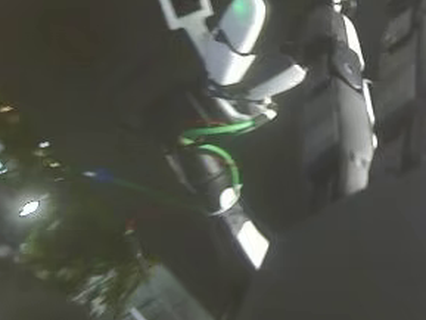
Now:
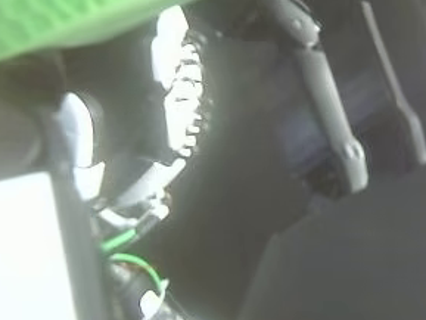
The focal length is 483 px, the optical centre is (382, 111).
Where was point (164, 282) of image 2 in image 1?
[240, 185]
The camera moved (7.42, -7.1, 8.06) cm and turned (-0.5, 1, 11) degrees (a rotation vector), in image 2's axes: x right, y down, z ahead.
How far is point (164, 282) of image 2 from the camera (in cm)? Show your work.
Match in image 1: (240, 185)
Lens distortion: small
With the camera's turn undone = (240, 185) rotated by (0.5, -1, -11) degrees = (247, 208)
Parallax in x = 247 − 164 = 83 px
Pixels from centre = 247 − 382 = -135 px
Depth = (focal length × move right − pixels from centre × move ahead) / parallax = (483 × 7.42 − (-135) × 8.06) / 83 = (3583.86 − (-1088.1)) / 83 = 4671.96 / 83 = 56.3 cm
